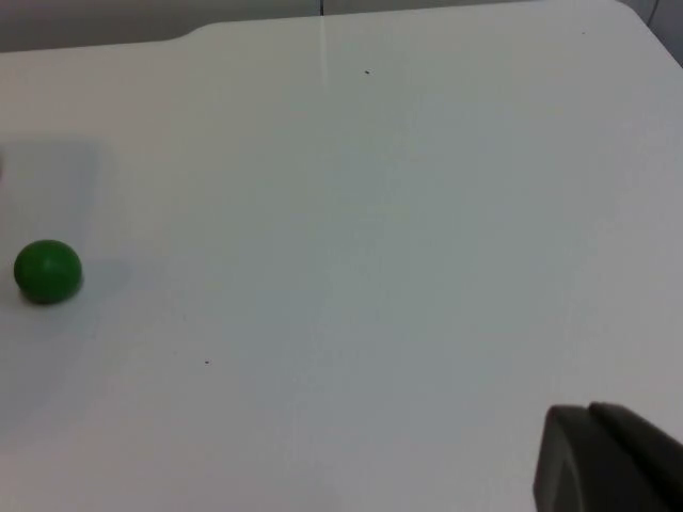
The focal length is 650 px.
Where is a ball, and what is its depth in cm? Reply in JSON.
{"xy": [49, 271], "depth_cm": 46.6}
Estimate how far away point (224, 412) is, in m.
0.428
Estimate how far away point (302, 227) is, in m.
0.535
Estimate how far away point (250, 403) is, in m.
0.432
